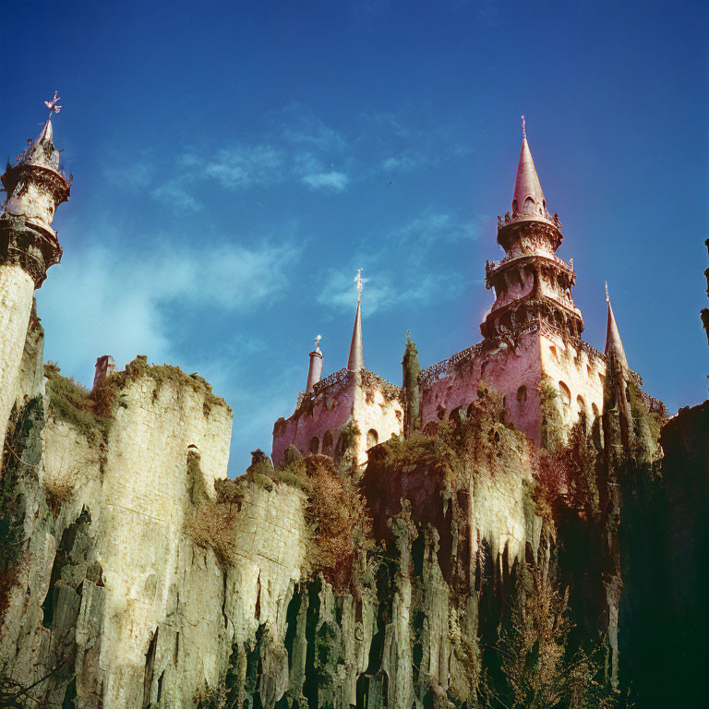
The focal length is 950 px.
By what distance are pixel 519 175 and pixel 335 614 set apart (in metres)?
38.4

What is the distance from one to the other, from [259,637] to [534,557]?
40.1 ft

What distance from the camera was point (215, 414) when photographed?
35875 mm

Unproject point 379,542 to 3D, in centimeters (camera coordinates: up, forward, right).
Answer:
(-744, 3750, 100)

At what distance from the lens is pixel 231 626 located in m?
32.1

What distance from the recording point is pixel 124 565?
97.5 feet

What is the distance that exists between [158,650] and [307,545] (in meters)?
8.45

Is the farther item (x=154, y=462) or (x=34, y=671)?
(x=154, y=462)

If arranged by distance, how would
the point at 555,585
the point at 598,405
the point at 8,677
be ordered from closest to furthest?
the point at 8,677
the point at 555,585
the point at 598,405

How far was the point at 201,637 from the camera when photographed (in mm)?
31000

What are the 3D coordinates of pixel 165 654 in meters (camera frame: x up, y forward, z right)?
(-9.33, 29.50, -5.88)

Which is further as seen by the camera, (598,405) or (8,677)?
(598,405)

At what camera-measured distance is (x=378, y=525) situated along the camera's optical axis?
1532 inches

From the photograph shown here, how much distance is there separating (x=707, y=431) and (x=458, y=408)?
16941 millimetres

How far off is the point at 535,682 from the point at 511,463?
34.9 feet

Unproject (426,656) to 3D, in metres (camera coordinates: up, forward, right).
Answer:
(-10.64, 33.34, 2.52)

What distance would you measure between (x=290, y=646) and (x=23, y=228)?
56.5ft

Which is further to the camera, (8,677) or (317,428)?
(317,428)

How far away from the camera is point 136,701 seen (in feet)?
92.2

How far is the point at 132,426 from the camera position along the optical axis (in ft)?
106

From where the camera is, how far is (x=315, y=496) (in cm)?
3788

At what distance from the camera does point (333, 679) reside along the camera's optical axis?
31547 mm

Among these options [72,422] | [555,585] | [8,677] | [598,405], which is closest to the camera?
[8,677]
